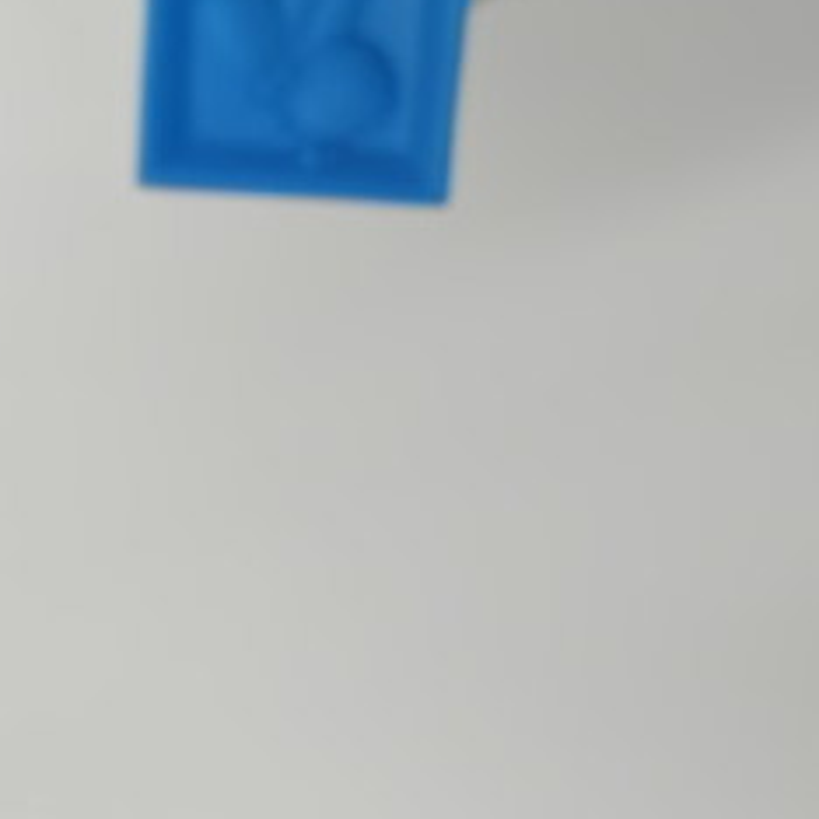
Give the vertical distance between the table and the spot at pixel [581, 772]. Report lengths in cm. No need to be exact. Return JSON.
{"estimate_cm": 0}
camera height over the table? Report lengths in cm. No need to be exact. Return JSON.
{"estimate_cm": 39}
